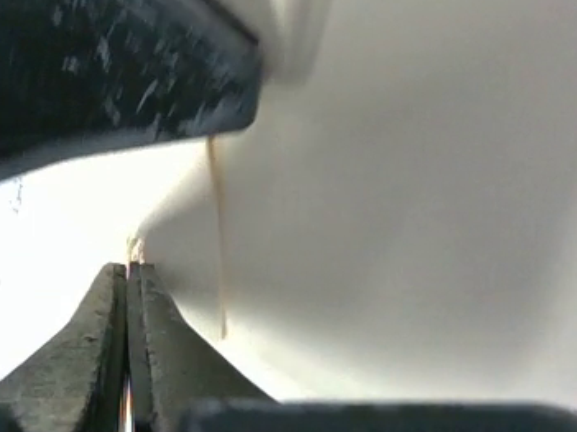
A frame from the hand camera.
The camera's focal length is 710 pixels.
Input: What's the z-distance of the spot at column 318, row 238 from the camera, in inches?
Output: 4.7 inches
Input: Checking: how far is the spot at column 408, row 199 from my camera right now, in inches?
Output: 4.2 inches
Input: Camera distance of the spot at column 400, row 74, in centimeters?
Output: 9.8 centimeters
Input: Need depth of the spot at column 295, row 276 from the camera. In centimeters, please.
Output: 12.6 centimeters
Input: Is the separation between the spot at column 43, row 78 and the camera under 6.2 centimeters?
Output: no
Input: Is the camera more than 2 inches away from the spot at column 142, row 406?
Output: yes
